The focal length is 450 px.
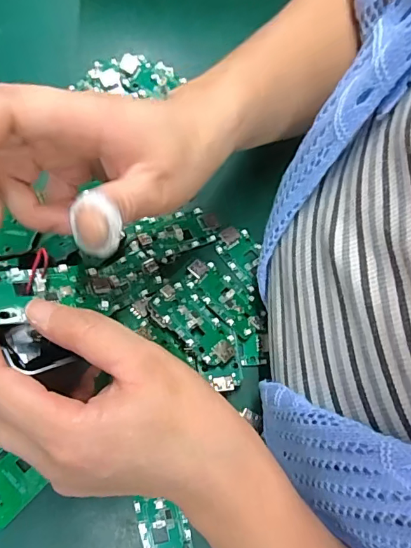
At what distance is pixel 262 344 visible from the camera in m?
0.316

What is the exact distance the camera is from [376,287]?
21.2 cm

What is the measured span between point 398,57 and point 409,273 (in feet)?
0.299

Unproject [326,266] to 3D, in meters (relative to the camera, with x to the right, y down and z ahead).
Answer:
(0.060, 0.000, 0.242)

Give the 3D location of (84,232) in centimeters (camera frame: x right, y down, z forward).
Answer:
(-4.8, -1.4, 18.1)

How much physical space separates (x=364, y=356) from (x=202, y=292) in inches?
5.28

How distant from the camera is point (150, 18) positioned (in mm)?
468

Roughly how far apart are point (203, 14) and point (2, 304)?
39.0 centimetres

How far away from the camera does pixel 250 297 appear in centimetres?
33.2

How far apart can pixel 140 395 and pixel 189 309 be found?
151 mm

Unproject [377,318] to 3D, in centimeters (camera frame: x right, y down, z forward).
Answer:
(7.5, 2.3, 20.9)

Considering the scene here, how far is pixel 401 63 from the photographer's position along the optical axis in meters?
0.222

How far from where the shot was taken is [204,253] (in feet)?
1.125

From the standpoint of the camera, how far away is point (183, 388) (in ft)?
0.544

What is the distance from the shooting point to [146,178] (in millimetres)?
212

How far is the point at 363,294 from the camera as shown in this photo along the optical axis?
0.218 metres

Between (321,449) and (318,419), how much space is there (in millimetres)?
14
